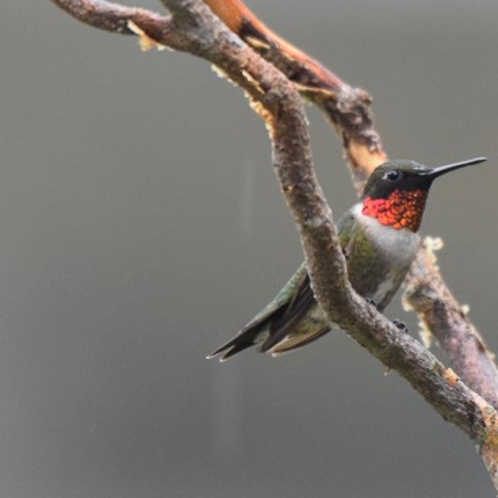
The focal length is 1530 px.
From where this photo was taken, how far away is pixel column 309, row 199? Answer in a sentence. As far as I can tell, pixel column 309, row 199 is 0.279 m from the camera.
Give the 3D distance separating pixel column 445, row 321 and the ruby-throated hummingbird at column 366, row 257. Answer in a sentence. The Euclidean distance from pixel column 445, row 321 to the ruby-throated hummingbird at column 366, row 257 measures 0.031 m.
If I'm looking through this camera, how far away is pixel column 89, row 8? Answer in a sentence. From where the picture was taken, pixel column 89, row 8 is about 0.326 m away.
Estimate how far from the lens the ruby-throated hummingbird at column 366, row 257 is. Answer in a sentence. From the lens, the ruby-throated hummingbird at column 366, row 257 is about 0.379 m away.
Please estimate how far pixel column 89, row 8 lies from pixel column 309, row 199. Answer in a sentence. The distance separating pixel column 89, row 8 and pixel column 309, row 199 is roughly 0.081 m.
